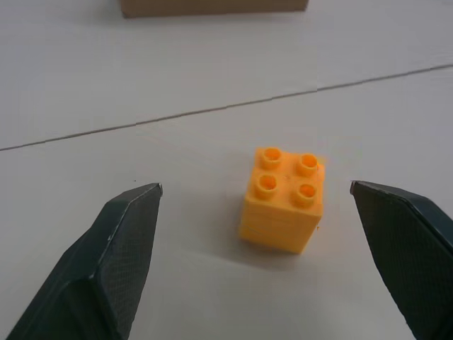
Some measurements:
[request] Give an estimate of the overall length of the cube. Don't use digits.
[reply] Four centimetres
[request] Determine whether the cube is narrower than 1 centimetre. True or false?
[reply] False
